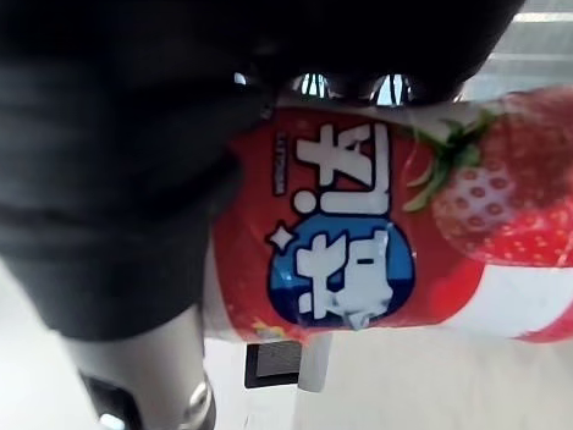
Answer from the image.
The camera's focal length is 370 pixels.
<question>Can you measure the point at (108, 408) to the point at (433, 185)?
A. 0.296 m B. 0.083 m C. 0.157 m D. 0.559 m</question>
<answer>B</answer>
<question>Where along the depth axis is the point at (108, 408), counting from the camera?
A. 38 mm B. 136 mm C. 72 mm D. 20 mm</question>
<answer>C</answer>
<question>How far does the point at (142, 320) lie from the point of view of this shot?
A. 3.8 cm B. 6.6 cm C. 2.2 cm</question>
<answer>B</answer>
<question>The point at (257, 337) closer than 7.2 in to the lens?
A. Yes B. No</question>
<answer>A</answer>
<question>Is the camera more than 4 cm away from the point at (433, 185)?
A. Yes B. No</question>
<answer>A</answer>
